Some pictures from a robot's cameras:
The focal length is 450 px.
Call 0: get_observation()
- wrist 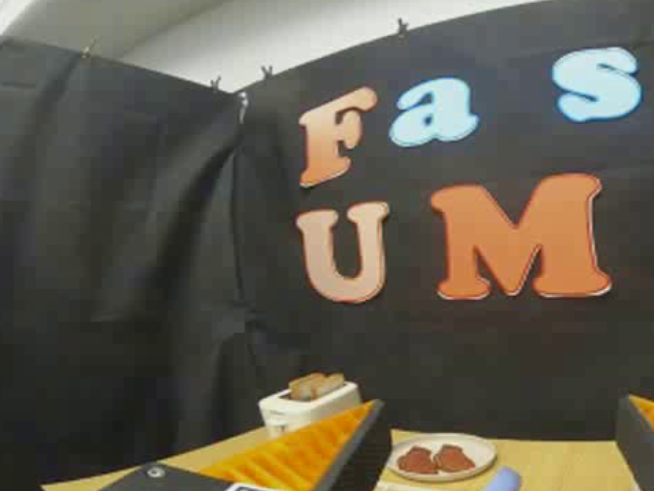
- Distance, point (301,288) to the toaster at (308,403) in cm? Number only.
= 42.6
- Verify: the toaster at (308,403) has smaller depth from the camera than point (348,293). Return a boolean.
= true
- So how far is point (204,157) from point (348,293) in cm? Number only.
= 64.5
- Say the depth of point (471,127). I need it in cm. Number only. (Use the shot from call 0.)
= 87.2
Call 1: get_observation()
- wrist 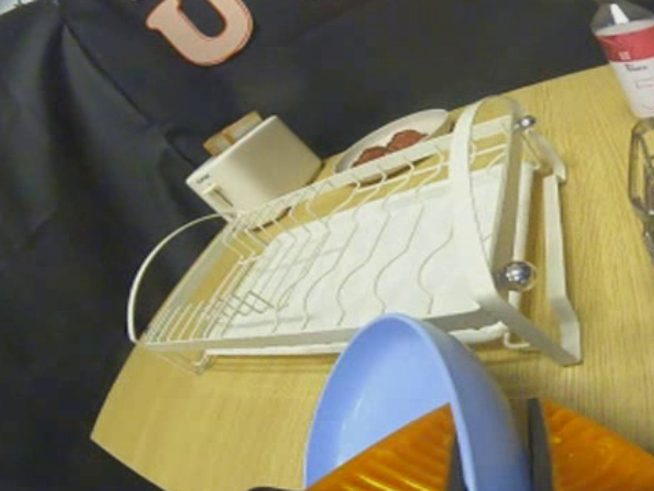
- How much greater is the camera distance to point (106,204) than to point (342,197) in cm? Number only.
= 37.9
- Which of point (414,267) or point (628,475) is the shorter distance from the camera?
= point (628,475)
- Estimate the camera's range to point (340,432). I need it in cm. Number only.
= 24.8
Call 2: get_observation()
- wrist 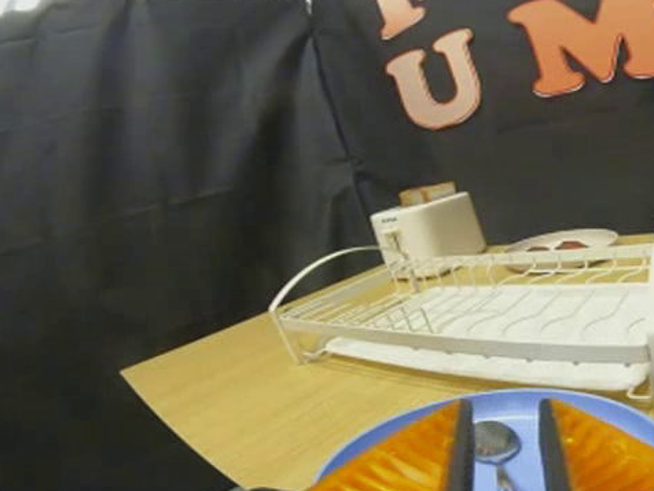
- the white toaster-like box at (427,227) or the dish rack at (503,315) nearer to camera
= dish rack
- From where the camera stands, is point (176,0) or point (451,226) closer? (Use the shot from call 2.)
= point (451,226)
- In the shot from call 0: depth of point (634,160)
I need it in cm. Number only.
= 66.2
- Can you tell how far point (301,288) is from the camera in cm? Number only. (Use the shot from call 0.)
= 115.3
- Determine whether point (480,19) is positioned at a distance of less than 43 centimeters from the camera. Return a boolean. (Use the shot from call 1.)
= false
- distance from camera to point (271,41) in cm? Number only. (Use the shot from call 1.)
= 81.7
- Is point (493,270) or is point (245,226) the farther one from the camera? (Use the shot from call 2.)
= point (245,226)
